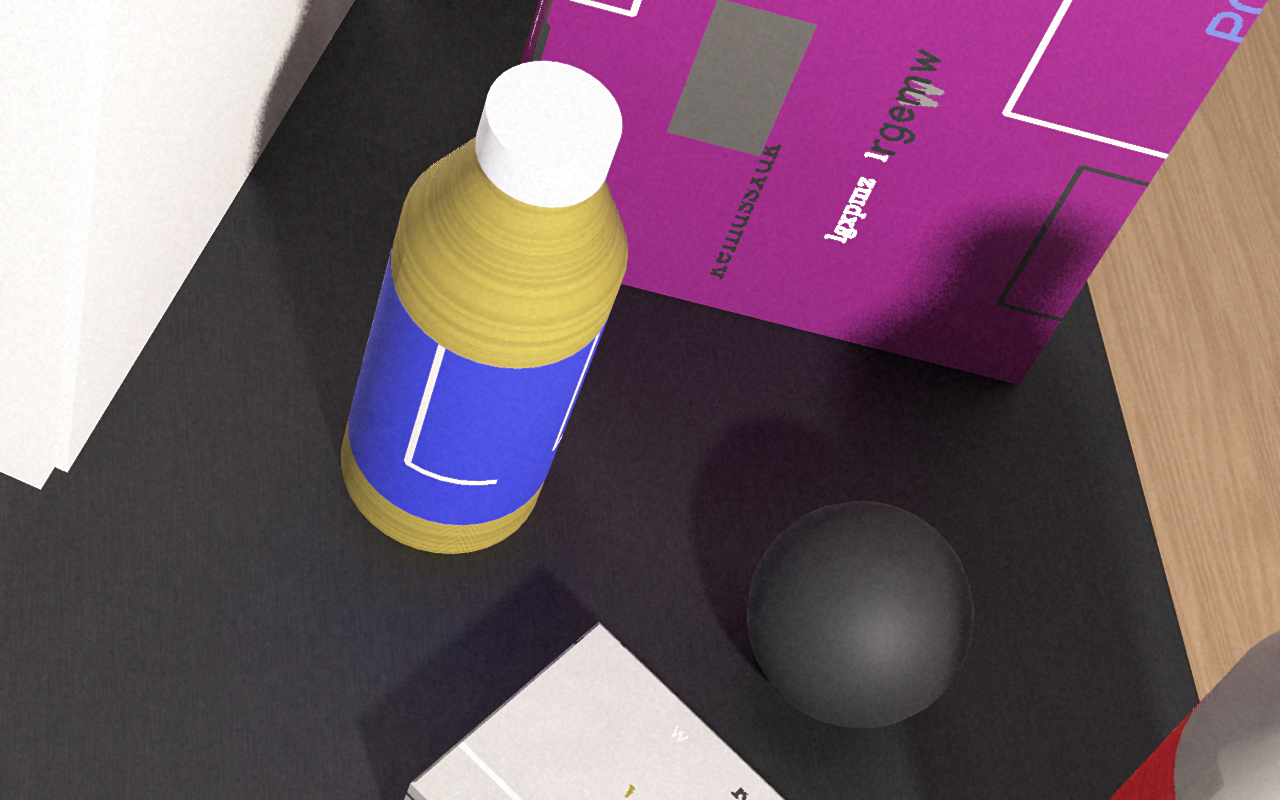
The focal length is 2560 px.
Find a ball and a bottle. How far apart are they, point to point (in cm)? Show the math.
Ball: pixel (860, 614), depth ~ 61.4 cm
Bottle: pixel (489, 316), depth ~ 57.1 cm
Gap in the image plane ~ 11.1 cm
Depth gap = 61.4 - 57.1 = 4.3 cm
Straight-line distance = sqrt(gap in the image plane**2 + depth gap**2) = sqrt(11.1**2 + 4.3**2) = 11.9 cm
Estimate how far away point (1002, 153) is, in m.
0.650
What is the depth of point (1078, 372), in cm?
73.7
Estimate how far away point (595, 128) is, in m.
0.552
